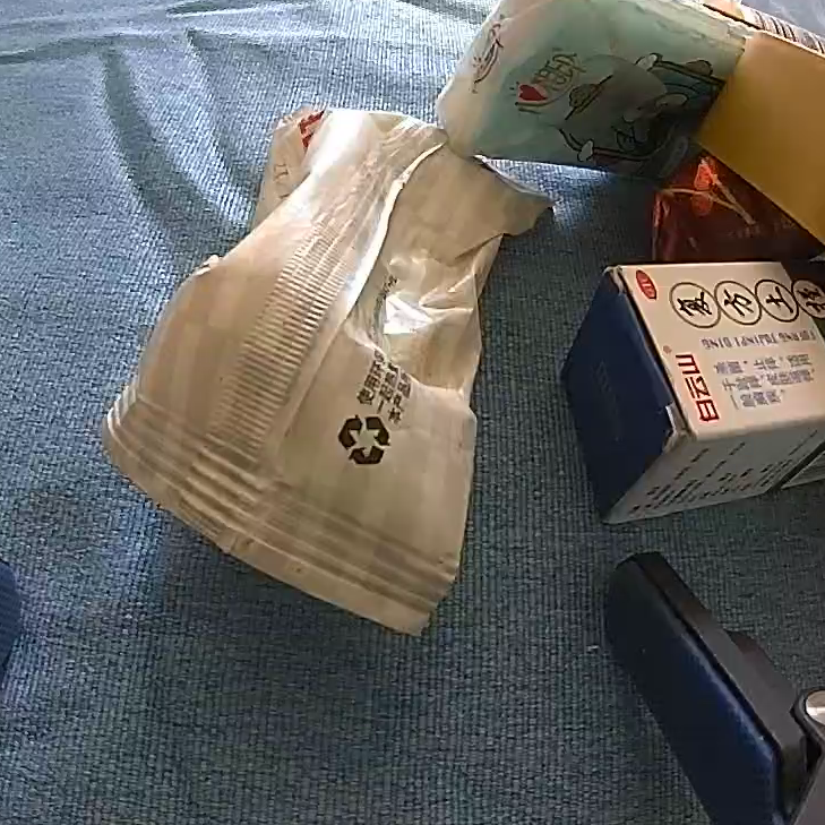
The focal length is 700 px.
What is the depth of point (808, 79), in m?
0.101
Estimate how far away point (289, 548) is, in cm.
8.5
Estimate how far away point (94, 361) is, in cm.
13.9
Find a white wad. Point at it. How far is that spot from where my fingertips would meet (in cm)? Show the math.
Where the fingertips would meet: at (312, 537), depth ≈ 13.1 cm
White wad: at (297, 413), depth ≈ 8.7 cm
Forward = object depth − fingertip depth = 8.7 − 13.1 = -4.4 cm
Right of the fingertips ≈ -0.2 cm
Down from the fingertips ≈ -2.8 cm
Total distance = √(forward² + right² + down²) = √((-4.4)² + (-0.2)² + (-2.8)²) = 5.2 cm
